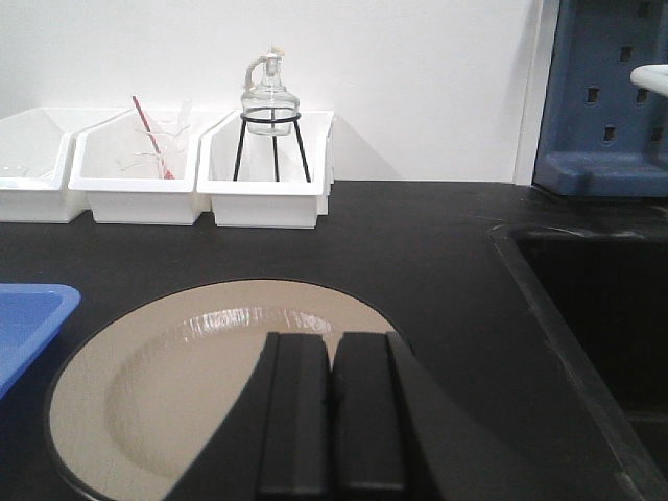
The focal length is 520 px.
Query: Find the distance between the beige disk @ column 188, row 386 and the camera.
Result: 35.4 cm.
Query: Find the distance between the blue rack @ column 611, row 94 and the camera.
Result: 74.4 cm.
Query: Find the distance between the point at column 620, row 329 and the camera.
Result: 64.1 cm.
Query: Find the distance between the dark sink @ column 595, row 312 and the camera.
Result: 63.1 cm.
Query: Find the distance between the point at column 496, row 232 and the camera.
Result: 65.1 cm.
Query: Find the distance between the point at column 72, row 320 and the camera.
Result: 47.8 cm.
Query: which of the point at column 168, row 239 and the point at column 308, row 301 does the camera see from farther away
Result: The point at column 168, row 239.
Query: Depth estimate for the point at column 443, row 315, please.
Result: 47.8 cm.
